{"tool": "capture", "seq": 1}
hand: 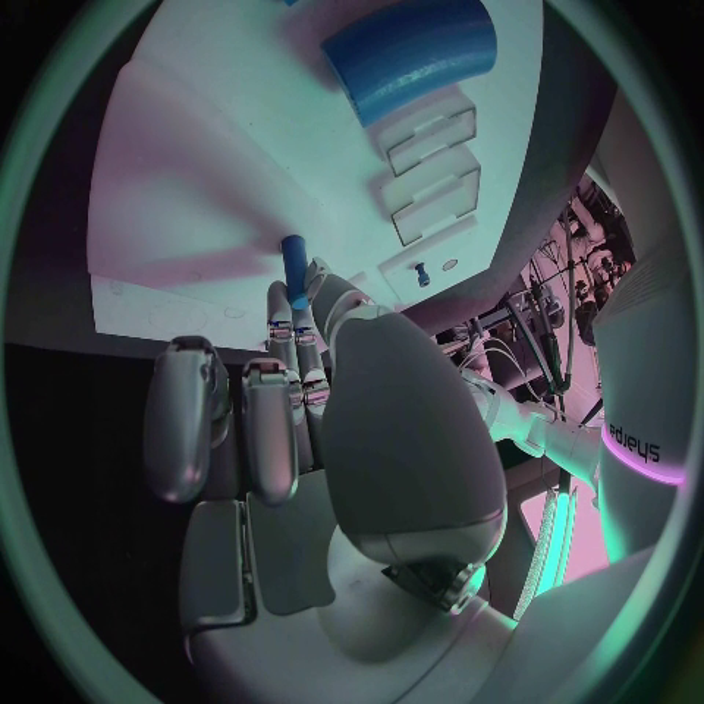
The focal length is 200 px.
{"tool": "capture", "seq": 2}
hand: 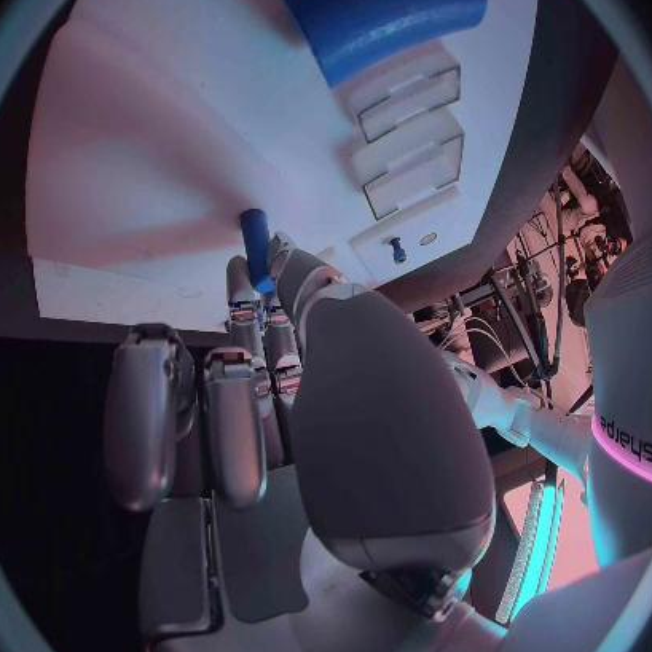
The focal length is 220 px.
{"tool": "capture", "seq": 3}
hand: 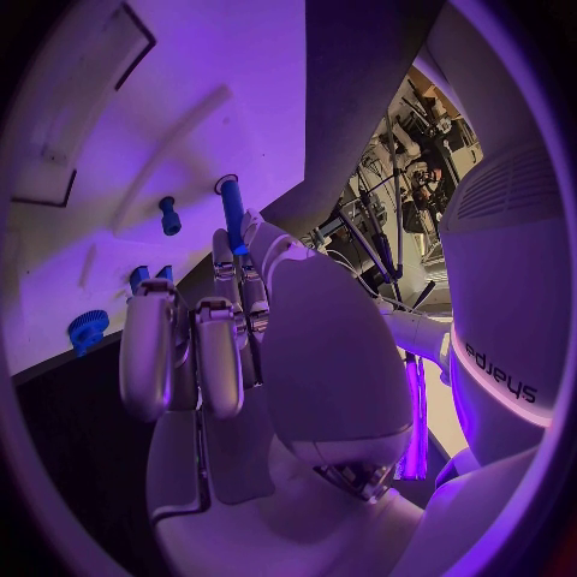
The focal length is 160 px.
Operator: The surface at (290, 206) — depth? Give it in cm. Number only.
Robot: 28.4
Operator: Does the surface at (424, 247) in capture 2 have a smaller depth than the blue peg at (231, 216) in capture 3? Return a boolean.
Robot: false
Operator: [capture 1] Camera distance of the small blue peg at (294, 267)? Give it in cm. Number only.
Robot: 12.3
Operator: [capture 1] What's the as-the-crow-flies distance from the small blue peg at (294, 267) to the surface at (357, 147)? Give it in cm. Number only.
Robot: 7.1
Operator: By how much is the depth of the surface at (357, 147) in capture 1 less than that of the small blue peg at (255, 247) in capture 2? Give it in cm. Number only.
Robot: 4.0
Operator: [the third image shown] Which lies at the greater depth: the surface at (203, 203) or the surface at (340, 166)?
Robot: surface at (340, 166)
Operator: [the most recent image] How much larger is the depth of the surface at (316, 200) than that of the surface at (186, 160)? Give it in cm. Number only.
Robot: 26.0
